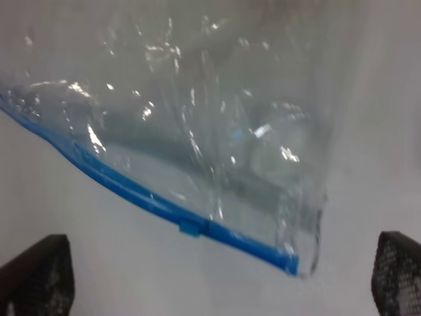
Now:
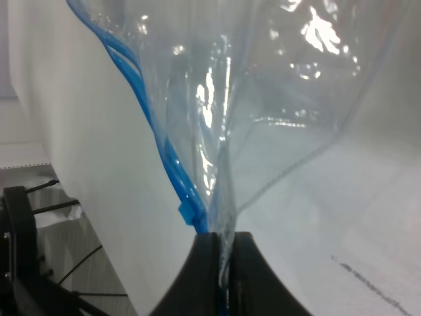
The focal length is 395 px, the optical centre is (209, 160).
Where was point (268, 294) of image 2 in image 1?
on the gripper
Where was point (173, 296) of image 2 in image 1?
on the gripper
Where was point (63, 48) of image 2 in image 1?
out of view
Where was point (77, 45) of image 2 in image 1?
out of view
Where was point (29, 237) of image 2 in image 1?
out of view
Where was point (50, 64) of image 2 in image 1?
out of view
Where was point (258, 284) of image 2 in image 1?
on the gripper
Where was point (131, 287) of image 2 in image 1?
out of view
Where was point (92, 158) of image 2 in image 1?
out of view
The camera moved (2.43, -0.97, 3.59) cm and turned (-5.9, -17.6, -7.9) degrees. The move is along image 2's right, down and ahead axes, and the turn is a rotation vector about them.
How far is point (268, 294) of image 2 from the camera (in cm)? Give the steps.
Same point in image 1: it moves with the camera, so can't triangulate
Estimated depth: about 8.4 cm
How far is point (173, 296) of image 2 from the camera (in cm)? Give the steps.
Same point in image 1: it moves with the camera, so can't triangulate
Estimated depth: about 8.3 cm
